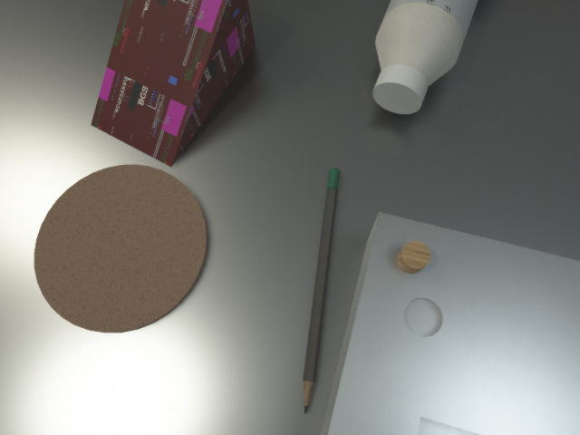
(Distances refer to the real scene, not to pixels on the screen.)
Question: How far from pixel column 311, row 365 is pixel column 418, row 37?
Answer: around 7.6 inches

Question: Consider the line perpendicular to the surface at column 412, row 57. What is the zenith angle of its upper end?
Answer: around 28°

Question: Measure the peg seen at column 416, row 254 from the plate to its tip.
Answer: around 0.4 inches

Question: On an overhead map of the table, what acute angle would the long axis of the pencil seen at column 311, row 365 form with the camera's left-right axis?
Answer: around 82°

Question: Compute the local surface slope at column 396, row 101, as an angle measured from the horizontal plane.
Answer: around 90°

